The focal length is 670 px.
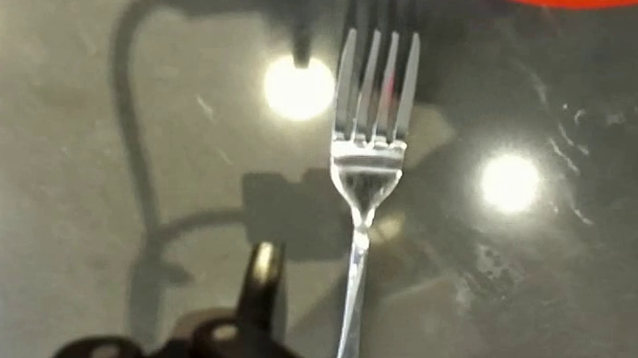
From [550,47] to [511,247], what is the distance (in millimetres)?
77

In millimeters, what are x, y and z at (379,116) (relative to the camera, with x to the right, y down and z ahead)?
(20, -21, 226)

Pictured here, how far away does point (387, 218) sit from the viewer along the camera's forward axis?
0.810ft

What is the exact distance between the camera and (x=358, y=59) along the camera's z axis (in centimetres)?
21.8

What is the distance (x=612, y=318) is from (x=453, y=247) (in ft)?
0.25

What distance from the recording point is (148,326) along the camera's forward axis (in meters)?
0.27

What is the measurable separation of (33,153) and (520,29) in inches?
6.65

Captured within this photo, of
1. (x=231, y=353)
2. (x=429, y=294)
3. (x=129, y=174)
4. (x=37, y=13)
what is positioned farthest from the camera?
(x=429, y=294)

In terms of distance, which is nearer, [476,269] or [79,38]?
[79,38]

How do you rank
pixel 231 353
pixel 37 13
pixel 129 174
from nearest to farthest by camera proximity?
pixel 231 353 → pixel 37 13 → pixel 129 174

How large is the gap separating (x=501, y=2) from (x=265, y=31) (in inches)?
2.91

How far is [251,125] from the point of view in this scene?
231mm

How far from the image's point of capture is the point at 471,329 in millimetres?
271

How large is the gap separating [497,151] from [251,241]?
0.315 ft

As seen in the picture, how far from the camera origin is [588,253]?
0.25 meters

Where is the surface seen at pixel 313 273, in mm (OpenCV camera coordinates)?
(-2, 36, 259)

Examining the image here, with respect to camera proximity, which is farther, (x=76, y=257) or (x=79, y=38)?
(x=76, y=257)

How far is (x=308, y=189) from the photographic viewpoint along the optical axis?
24.2cm

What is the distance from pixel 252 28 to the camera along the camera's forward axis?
0.21 meters

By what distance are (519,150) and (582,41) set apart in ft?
0.14

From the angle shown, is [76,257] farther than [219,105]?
Yes

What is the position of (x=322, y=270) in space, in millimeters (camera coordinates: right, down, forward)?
(1, 35, 259)

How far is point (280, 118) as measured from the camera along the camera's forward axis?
229 mm
